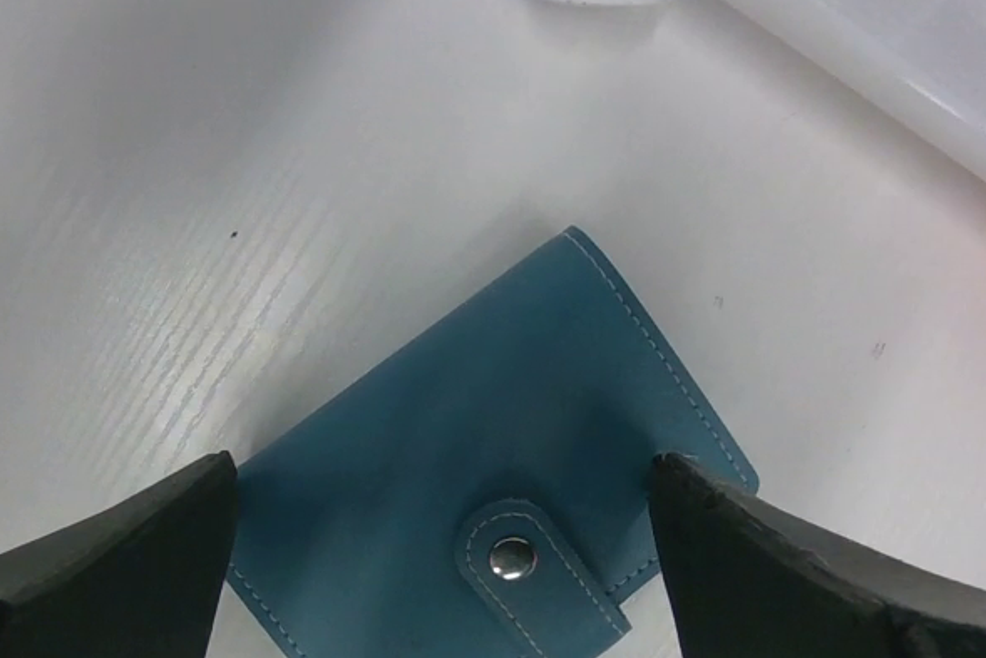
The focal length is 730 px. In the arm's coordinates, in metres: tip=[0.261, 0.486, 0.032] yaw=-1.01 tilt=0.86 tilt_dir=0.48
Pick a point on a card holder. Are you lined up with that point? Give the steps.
Card holder: at (444, 558)
Spot straight below the gripper: (440, 467)
Offset right in the image ≈ 0.001 m
Offset up in the image ≈ -0.019 m
Image right, in the arm's axes = (cos(yaw), sin(yaw)) = (cos(-1.01), sin(-1.01)) = (0.532, -0.847)
Image up, in the arm's axes = (-sin(yaw), cos(yaw)) = (0.847, 0.532)
Move = offset right * image right + offset up * image up = 0.001 * (0.532, -0.847) + (-0.019) * (0.847, 0.532) = (-0.016, -0.011) m
Target = tip + move = (0.261, 0.486) + (-0.016, -0.011) = (0.245, 0.475) m
Distance to move = sqrt((-0.016)^2 + (-0.011)^2) = 0.019 m
Lined up (within 0.02 m)? 0.019 < 0.02, so yes
